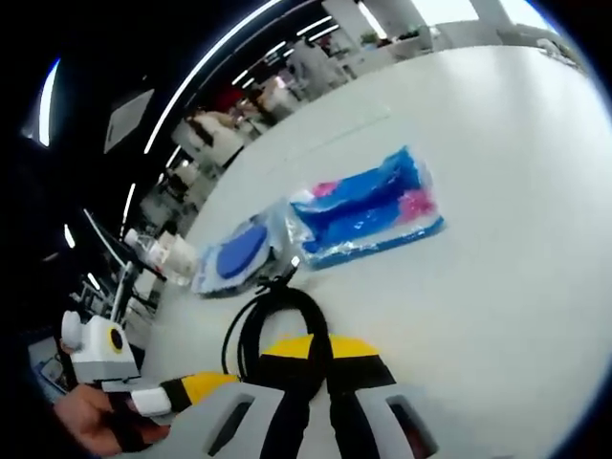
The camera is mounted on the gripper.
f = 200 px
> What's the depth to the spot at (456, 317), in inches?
3.6
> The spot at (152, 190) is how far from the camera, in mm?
3359
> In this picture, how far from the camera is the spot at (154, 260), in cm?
31.3
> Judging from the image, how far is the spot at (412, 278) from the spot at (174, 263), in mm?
359
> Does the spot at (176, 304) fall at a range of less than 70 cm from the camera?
yes
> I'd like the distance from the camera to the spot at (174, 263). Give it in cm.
29.6
